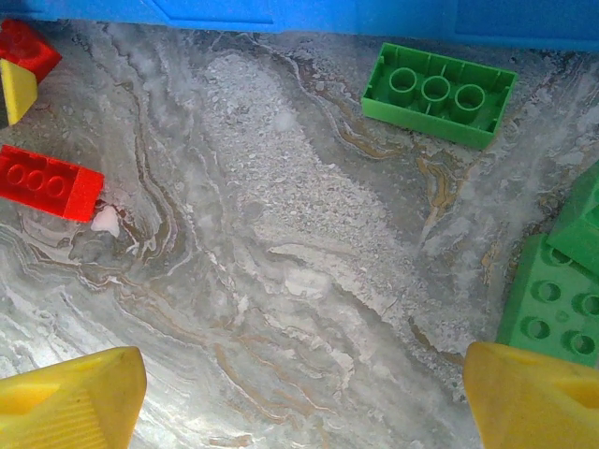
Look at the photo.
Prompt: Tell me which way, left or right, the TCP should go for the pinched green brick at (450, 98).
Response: Right.

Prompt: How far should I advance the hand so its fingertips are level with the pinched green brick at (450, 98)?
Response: It's 4.5 inches.

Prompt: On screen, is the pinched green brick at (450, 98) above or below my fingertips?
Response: The pinched green brick at (450, 98) appears above the fingertips in the image.

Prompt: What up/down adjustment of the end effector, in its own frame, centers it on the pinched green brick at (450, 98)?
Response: You'd move 2.1 inches up.

